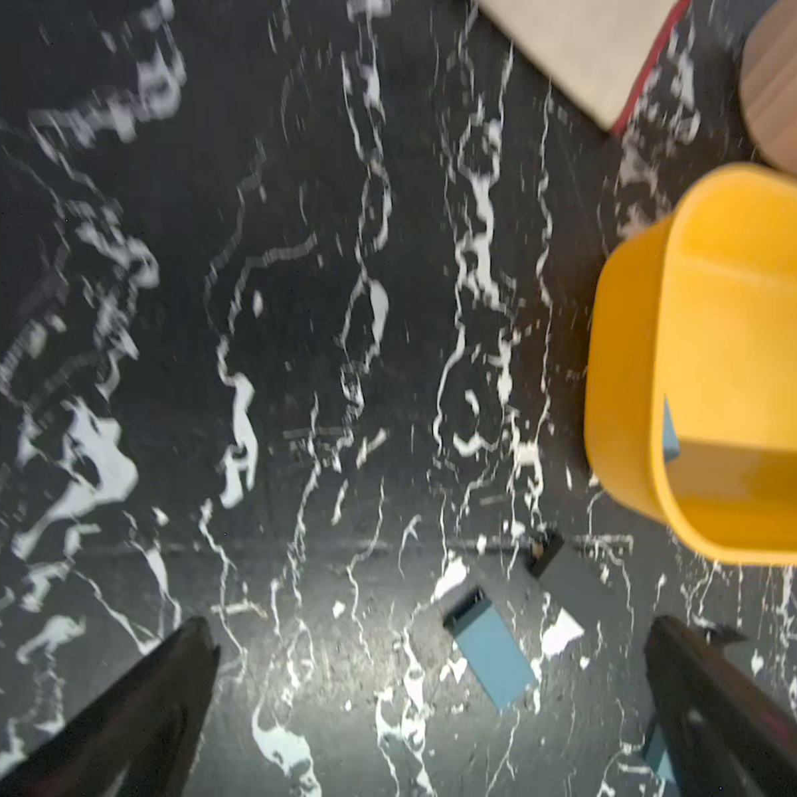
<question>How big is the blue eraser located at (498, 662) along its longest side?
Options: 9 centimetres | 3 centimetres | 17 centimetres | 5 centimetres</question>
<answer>5 centimetres</answer>
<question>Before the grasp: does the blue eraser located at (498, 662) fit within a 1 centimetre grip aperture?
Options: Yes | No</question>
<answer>No</answer>
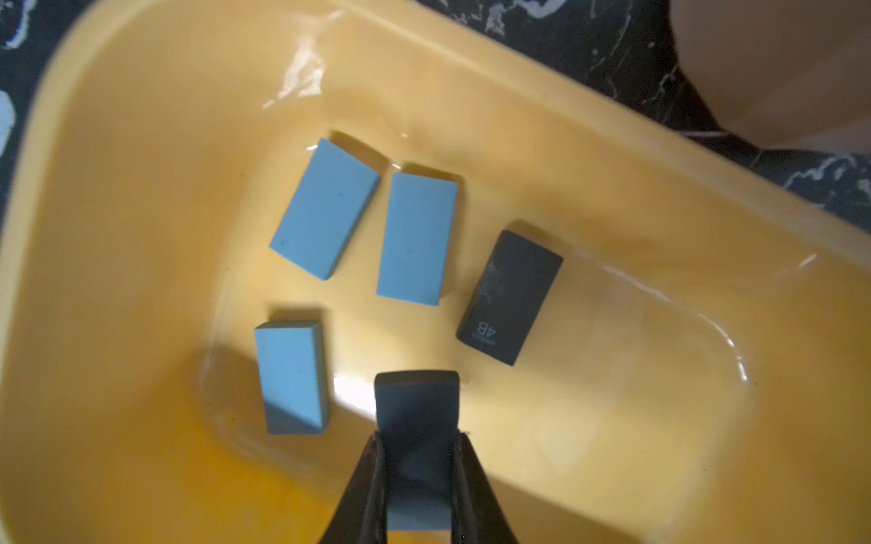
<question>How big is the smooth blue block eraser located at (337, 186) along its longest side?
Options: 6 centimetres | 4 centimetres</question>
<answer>4 centimetres</answer>
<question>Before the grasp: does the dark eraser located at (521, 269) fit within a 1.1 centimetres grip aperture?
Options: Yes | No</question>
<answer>No</answer>
